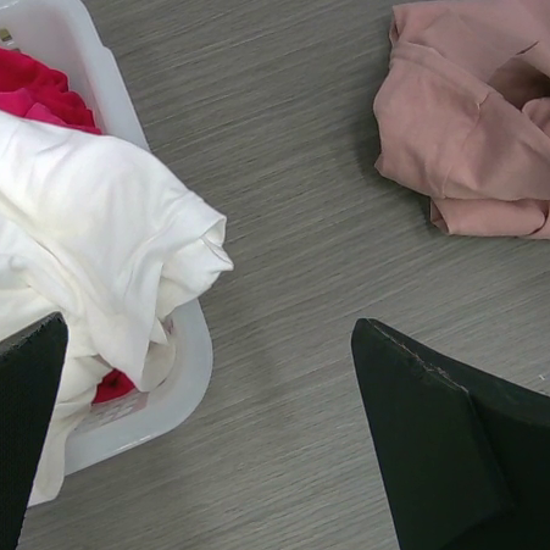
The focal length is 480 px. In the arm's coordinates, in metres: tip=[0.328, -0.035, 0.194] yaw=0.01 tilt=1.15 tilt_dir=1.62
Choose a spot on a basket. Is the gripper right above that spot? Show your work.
Basket: at (116, 89)
Spot straight below the gripper: (239, 366)
Error right in the image ≈ -0.059 m
Error up in the image ≈ 0.137 m
Image right, in the arm's axes = (cos(yaw), sin(yaw)) = (cos(0.01), sin(0.01)) = (1.000, 0.010)
Image up, in the arm's axes = (-sin(yaw), cos(yaw)) = (-0.010, 1.000)
Move = error right × image right + error up × image up = -0.059 × (1.000, 0.010) + 0.137 × (-0.010, 1.000) = (-0.060, 0.136) m
Target = tip + move = (0.328, -0.035) + (-0.060, 0.136) = (0.268, 0.101) m
Length of the move = √((-0.060)² + 0.136²) = 0.149 m
Lined up (within 0.02 m)? 0.149 ≥ 0.02, so no
